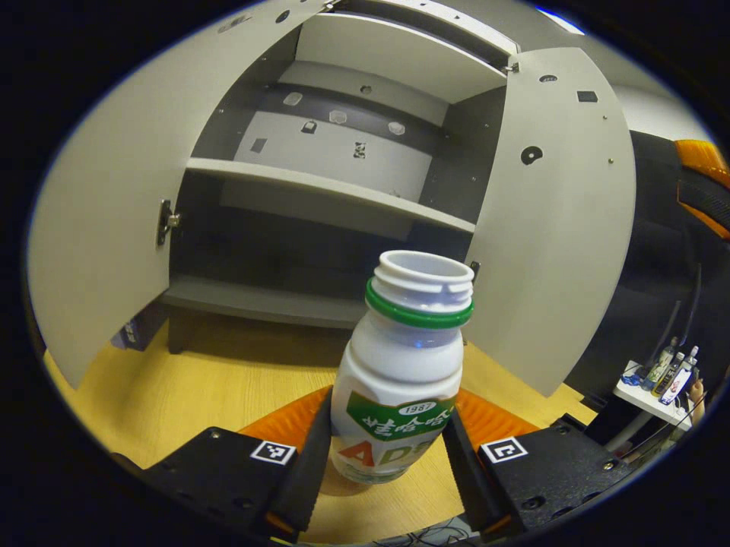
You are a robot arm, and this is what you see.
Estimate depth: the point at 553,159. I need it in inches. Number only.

9.3

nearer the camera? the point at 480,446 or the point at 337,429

point at 480,446

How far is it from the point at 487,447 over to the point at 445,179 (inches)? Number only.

23.1

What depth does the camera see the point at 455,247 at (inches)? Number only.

16.8

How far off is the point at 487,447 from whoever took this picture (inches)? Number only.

2.3

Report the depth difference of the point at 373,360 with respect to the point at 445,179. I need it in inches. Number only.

-17.3

